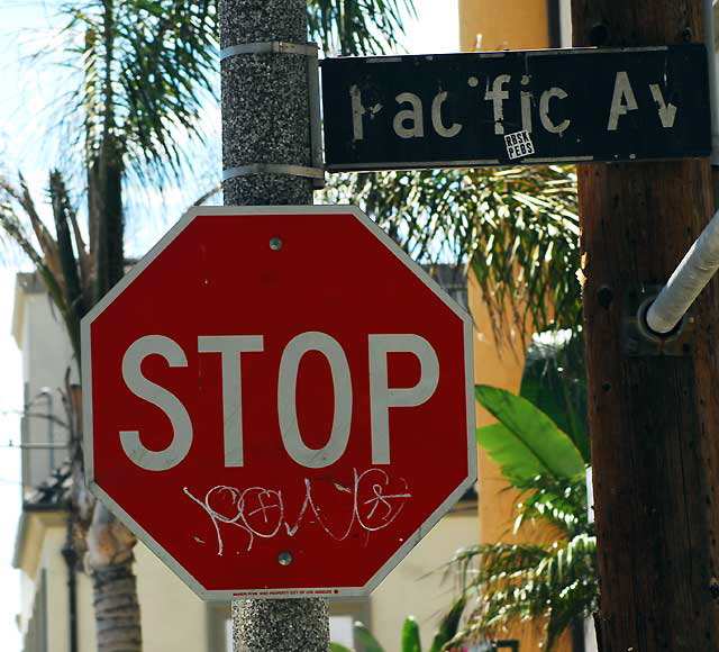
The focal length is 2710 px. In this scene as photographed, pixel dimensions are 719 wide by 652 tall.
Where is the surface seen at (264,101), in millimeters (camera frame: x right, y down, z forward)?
(-223, -526, 6361)

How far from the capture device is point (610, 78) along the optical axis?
7710mm

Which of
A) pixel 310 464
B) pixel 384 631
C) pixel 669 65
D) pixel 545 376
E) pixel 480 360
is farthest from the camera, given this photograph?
pixel 384 631

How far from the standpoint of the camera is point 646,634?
7.66 meters

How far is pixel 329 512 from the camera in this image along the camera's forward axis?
5897 millimetres

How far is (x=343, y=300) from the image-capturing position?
6.11 m

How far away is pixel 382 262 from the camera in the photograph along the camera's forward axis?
6.19 m

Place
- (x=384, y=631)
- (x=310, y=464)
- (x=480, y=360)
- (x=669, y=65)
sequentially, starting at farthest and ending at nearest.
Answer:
(x=384, y=631), (x=480, y=360), (x=669, y=65), (x=310, y=464)

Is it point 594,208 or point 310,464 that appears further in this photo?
point 594,208

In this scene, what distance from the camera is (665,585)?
7665mm

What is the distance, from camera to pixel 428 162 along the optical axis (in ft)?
24.8

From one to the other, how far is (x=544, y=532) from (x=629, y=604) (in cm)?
1752

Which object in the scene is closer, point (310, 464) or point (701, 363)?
point (310, 464)

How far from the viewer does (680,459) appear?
7.69 m

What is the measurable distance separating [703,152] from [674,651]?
4.63 feet

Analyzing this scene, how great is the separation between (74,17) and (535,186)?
12.3 feet

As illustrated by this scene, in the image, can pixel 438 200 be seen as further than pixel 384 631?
No

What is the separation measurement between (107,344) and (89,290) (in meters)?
16.8

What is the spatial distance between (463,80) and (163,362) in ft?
6.56

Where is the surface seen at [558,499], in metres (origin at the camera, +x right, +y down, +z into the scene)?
(1.69, 1.47, 22.91)

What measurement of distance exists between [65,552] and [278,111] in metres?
39.7

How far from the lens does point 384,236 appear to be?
621 centimetres

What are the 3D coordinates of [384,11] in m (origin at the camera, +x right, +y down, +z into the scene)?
(0.18, -2.21, 19.04)
